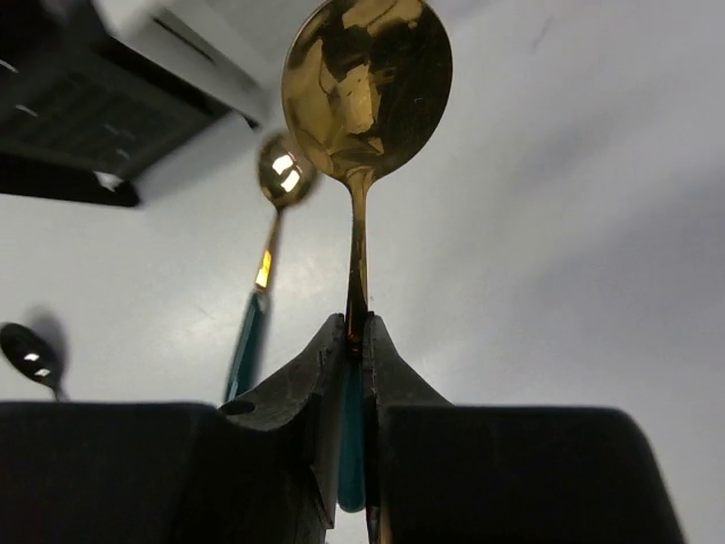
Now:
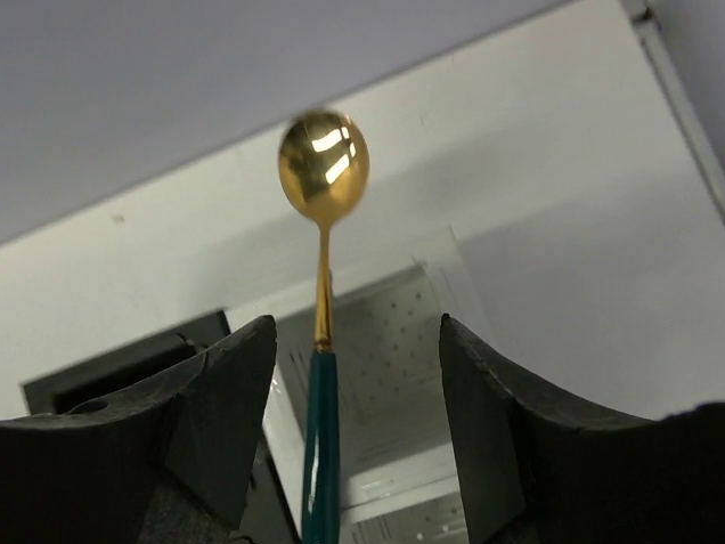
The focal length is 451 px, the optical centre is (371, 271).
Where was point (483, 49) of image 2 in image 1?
out of view
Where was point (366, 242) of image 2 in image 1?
out of view
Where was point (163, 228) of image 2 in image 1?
out of view
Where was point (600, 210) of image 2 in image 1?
out of view
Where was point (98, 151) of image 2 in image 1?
out of view
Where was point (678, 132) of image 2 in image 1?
out of view
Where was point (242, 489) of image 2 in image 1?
on the gripper
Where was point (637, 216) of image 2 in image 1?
out of view
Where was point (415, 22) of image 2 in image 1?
out of view
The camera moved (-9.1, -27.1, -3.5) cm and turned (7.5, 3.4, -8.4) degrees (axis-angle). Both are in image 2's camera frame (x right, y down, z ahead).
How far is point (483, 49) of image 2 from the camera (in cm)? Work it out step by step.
Same point in image 1: out of view, so can't triangulate
Depth ≈ 32.4 cm
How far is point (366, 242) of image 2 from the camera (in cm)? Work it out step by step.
Same point in image 1: out of view, so can't triangulate
Depth ≈ 32.8 cm
